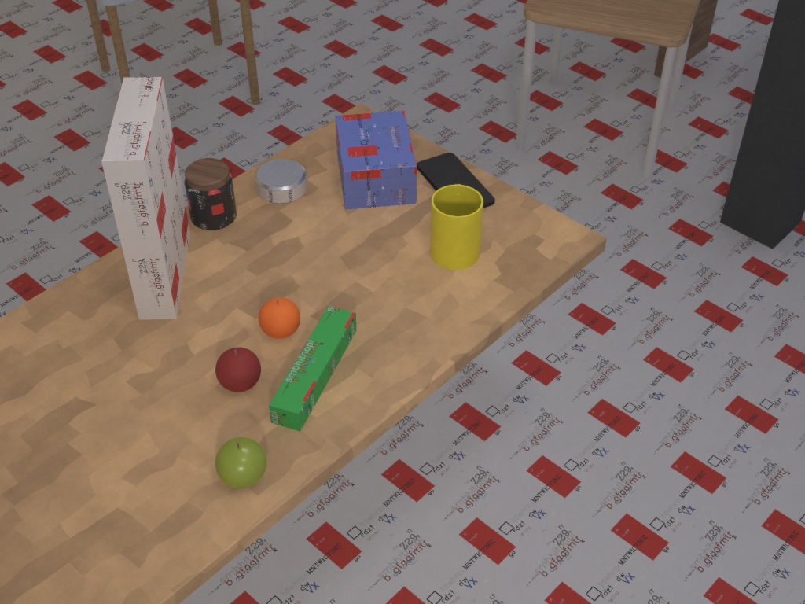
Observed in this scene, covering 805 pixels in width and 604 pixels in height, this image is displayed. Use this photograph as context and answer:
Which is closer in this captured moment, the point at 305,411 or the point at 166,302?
the point at 305,411

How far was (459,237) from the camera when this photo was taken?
1664 millimetres

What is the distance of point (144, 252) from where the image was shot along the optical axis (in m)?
1.540

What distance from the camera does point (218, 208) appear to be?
1.741 metres

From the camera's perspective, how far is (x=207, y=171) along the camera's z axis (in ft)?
5.674

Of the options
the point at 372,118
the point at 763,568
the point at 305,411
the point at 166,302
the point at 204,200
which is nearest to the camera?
the point at 305,411

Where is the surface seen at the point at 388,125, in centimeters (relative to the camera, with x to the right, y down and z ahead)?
(-2.3, -29.7, 184.9)

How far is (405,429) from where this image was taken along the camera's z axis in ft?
8.241

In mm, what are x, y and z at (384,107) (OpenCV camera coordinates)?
(-55, -605, 3423)

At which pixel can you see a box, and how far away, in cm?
(376, 160), 178.1 cm

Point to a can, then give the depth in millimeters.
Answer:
[281,181], 1812 millimeters

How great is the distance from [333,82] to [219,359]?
215.6 centimetres

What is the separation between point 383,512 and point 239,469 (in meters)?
1.018

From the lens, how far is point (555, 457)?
2.456 m

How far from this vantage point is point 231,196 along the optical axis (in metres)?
1.753

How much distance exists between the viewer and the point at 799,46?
8.456ft

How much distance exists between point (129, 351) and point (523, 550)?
104.8cm

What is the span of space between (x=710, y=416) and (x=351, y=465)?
0.835 metres

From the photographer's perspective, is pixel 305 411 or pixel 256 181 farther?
pixel 256 181
